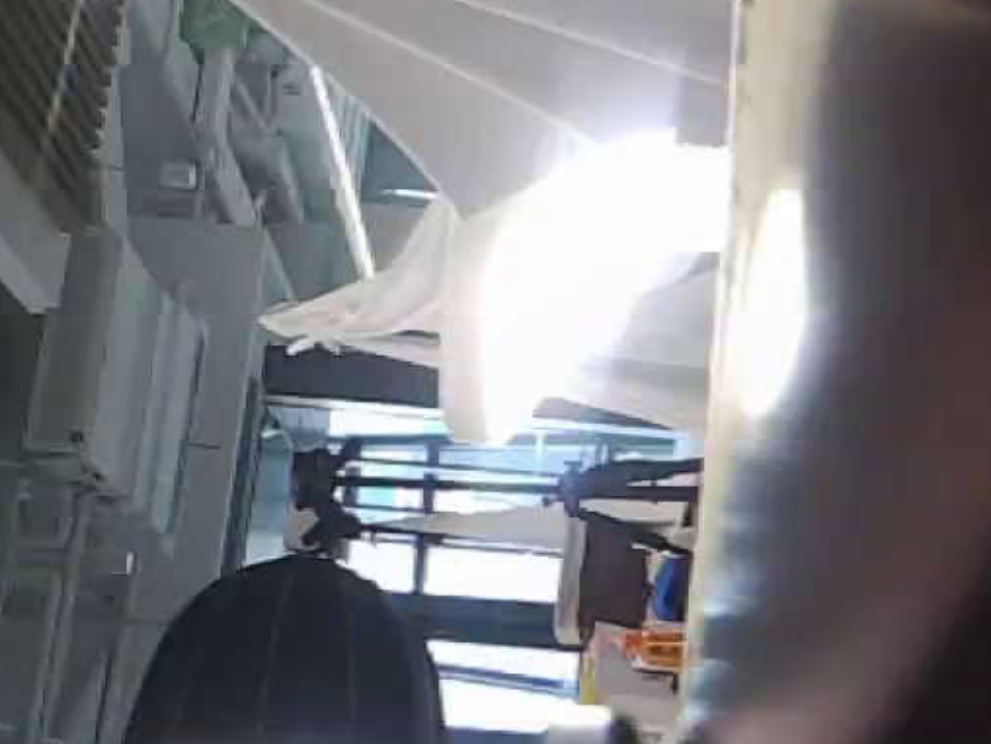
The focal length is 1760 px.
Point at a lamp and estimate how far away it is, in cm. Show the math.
Position in the image: (295, 676)
Edge pixels: (153, 659), (435, 675)
Size in the image = √((435 - 153)² + (675 - 659)²) = 282 px
Real size ≈ 63.3 cm
Depth = focal length × real size / size in the image = 1760 × 63.3 / 282 = 395.1 cm
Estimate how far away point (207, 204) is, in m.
6.463
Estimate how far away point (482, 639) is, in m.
5.033
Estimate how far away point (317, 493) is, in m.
4.561
